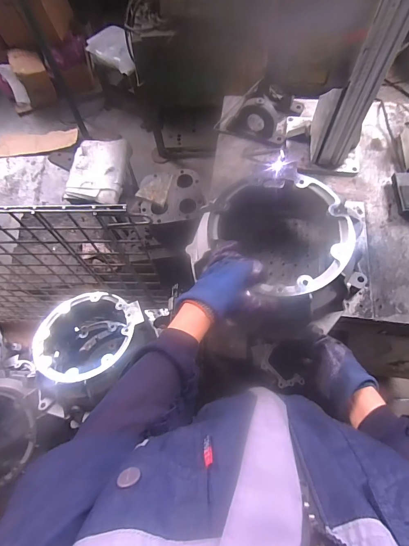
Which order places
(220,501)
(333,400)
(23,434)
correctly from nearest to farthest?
(220,501) → (333,400) → (23,434)

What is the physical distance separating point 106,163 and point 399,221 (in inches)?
43.81

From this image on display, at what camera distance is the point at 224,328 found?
1200 mm

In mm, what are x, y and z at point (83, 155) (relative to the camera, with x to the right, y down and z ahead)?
(-514, -499, 1350)

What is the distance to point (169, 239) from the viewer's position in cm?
123.1

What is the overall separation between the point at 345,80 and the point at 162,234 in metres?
0.80

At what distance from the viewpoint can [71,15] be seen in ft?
6.02

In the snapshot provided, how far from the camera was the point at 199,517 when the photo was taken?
0.639ft

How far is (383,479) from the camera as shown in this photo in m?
0.21

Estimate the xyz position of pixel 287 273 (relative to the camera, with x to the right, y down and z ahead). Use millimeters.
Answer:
(166, 1, 636)

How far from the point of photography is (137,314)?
80.2 cm

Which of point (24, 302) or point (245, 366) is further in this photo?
point (245, 366)

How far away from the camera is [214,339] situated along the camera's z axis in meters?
1.19

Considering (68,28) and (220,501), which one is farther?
(68,28)

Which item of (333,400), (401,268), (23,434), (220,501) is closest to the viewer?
(220,501)

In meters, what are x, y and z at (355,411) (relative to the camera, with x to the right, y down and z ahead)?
(0.217, 0.199, 0.456)

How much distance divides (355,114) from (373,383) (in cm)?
49.5

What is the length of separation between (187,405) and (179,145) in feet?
5.25

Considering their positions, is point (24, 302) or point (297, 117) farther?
point (24, 302)

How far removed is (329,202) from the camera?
56.3 cm

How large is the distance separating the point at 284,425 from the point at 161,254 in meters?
1.03

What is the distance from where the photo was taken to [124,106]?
1872 mm

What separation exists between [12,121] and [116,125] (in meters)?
0.59
